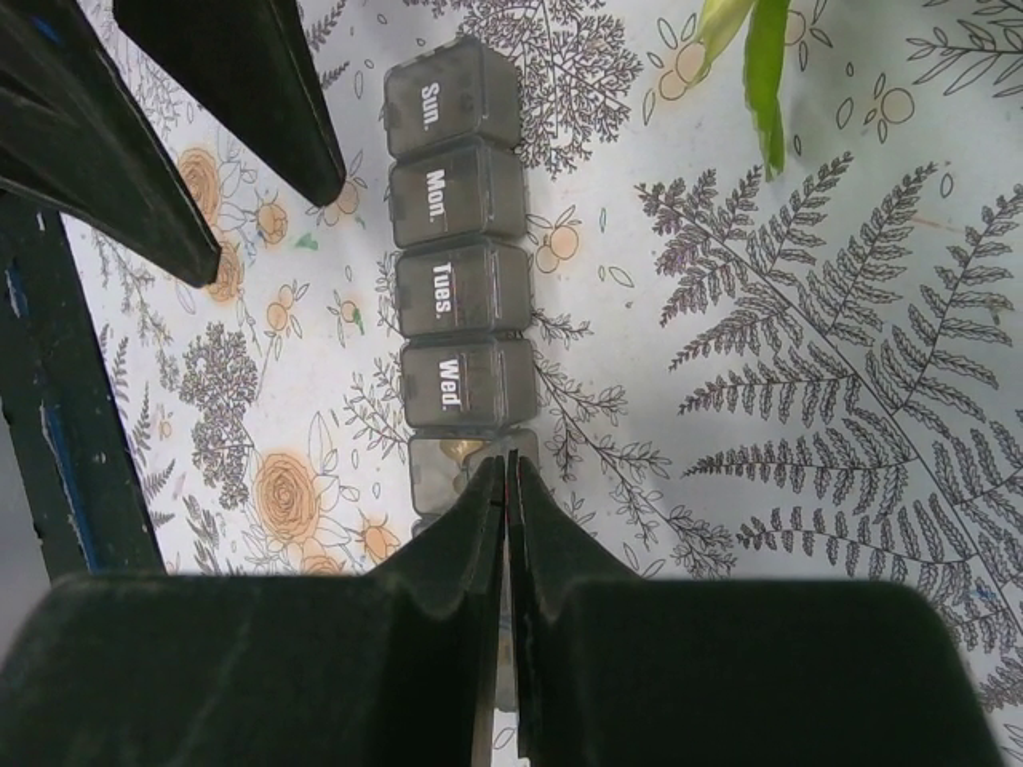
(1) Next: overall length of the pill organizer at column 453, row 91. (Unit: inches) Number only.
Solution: 1.6
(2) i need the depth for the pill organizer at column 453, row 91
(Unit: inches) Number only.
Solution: 7.1
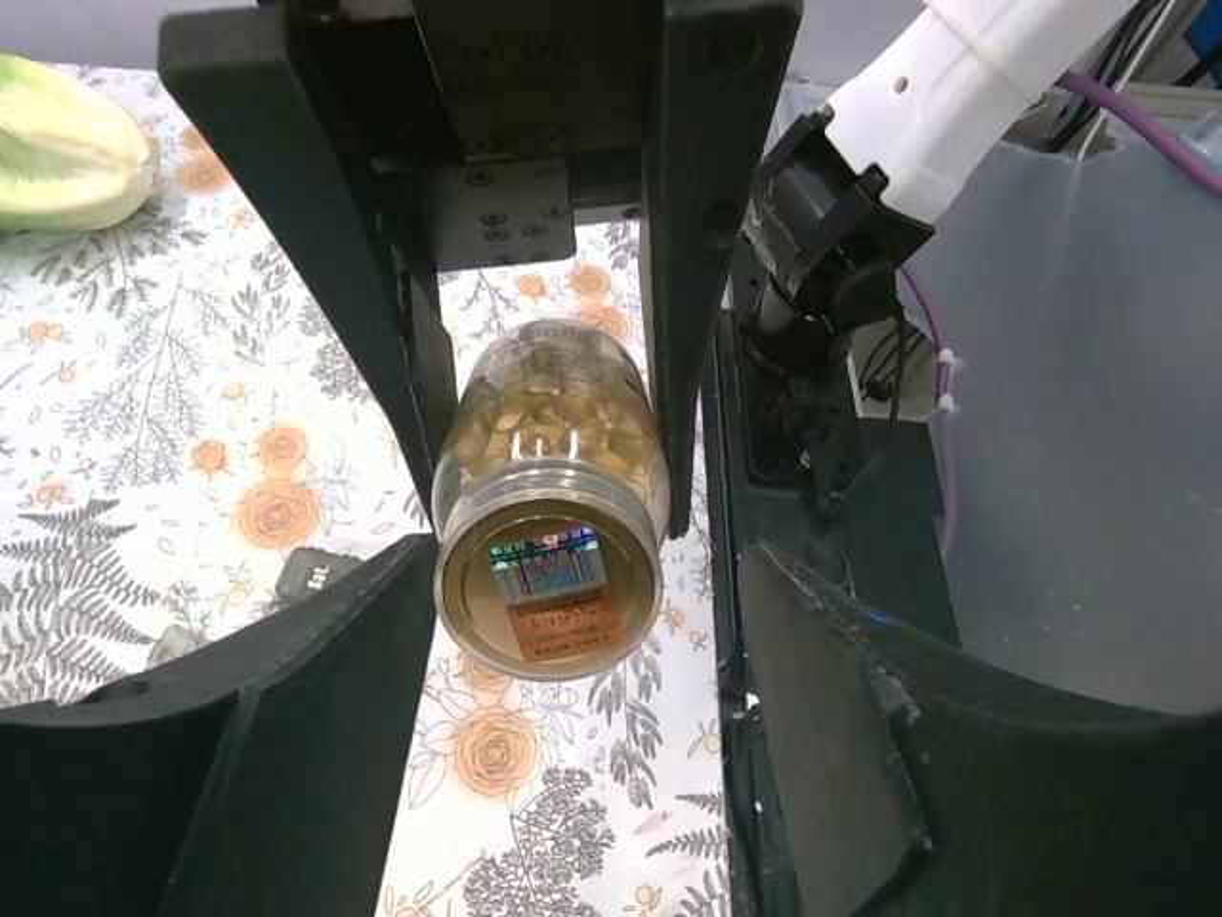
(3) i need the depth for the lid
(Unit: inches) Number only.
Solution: 5.0
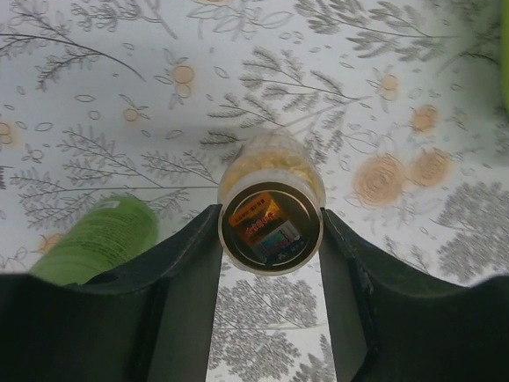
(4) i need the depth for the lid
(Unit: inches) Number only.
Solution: 5.1
